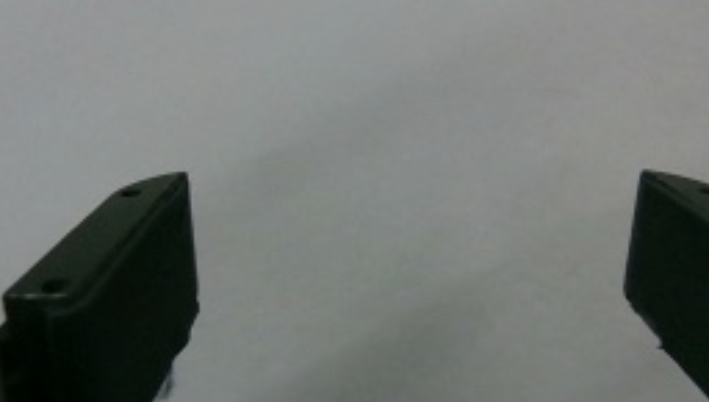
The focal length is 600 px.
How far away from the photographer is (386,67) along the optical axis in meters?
0.177

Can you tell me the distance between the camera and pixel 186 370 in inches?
5.83

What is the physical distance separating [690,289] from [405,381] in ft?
0.234

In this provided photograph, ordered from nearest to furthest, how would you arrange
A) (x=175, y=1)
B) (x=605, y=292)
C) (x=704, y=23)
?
(x=605, y=292)
(x=704, y=23)
(x=175, y=1)

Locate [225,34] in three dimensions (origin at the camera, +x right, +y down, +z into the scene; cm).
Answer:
(-4.1, -5.4, 19.1)

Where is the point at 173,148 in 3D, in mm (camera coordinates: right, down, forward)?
(-53, -16, 176)

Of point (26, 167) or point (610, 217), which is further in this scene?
point (26, 167)

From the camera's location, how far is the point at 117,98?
187 mm

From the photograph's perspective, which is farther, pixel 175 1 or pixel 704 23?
pixel 175 1

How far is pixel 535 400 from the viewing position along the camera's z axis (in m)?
0.133

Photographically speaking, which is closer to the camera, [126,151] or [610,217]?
[610,217]

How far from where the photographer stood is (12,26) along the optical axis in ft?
0.677

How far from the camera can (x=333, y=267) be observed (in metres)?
0.153

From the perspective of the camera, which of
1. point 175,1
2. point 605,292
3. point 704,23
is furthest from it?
point 175,1

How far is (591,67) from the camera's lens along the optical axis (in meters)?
0.167

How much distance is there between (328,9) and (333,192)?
6.5 centimetres

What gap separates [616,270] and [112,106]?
0.494 ft

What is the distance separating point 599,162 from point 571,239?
0.92 inches

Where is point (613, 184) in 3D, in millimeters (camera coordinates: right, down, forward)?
(66, -4, 151)

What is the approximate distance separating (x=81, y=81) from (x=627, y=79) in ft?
0.543

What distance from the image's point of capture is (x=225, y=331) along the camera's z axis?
15.0cm

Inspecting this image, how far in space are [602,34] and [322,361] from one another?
0.395 ft

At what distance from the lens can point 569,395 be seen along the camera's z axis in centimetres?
13.3
